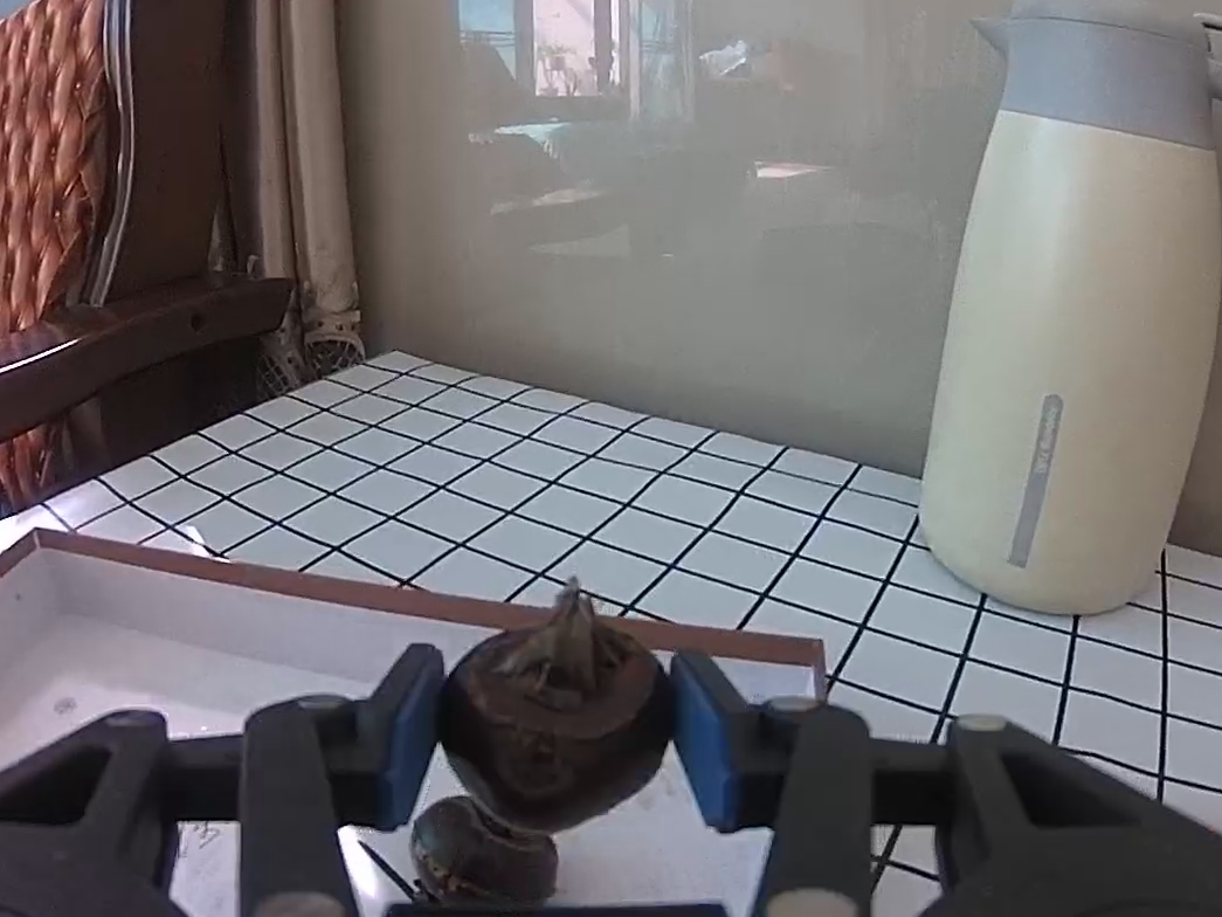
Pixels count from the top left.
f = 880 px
[request] If the dark fruit at column 551, row 717 had been mistakenly moved to exactly where the cream thermos jug is, which way would it need to go back in the image, right or left?
[reply] left
[request] Which of the two gets the smaller horizontal pixel coordinate, the cream thermos jug or the dark fruit at column 551, row 717?
[reply] the dark fruit
[request] Moving your eyes upward from the bottom of the picture, which do you hit first: the dark fruit at column 551, row 717 or the cream thermos jug?
[reply] the dark fruit
